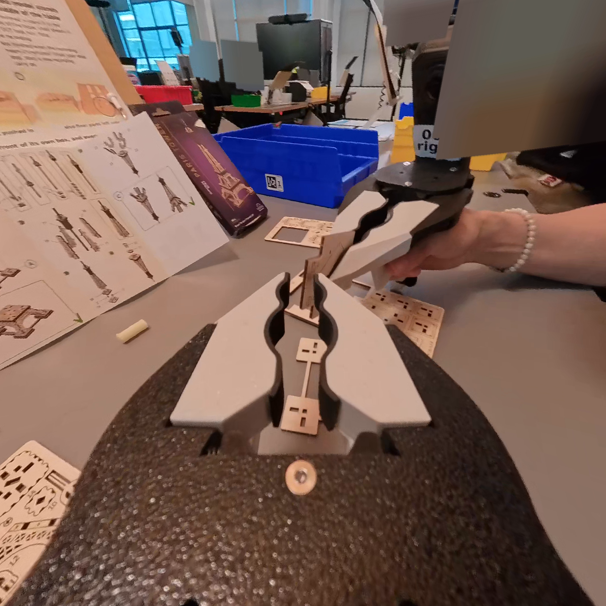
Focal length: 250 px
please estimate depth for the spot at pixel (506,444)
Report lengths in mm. Approximately 171 millimeters.
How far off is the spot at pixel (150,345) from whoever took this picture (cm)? Around 24 centimeters.
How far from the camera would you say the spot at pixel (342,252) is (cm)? It's 17 centimeters away.
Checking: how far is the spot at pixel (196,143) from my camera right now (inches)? It's roughly 15 inches from the lens.
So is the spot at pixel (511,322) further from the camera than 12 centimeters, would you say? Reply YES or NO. YES
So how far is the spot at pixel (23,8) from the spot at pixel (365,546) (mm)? About 511 millimeters, straight-line.
